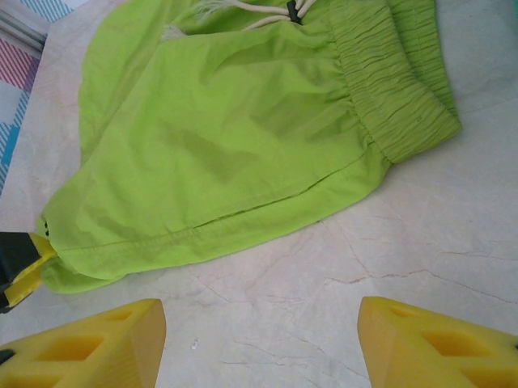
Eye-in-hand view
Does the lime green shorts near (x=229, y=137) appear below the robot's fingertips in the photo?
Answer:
No.
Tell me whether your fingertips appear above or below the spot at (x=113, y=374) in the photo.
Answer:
Above.
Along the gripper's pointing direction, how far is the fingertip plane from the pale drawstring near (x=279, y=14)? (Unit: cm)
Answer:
Approx. 29.3 centimetres.
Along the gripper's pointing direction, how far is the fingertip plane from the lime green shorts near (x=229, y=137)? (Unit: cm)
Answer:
Approx. 21.1 centimetres.
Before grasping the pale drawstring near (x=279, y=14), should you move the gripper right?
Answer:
Yes.
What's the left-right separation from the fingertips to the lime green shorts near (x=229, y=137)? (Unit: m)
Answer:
0.026 metres to the left.
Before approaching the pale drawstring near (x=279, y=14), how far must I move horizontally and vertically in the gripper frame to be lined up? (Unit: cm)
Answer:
2.1 centimetres to the right / 9.5 centimetres up.
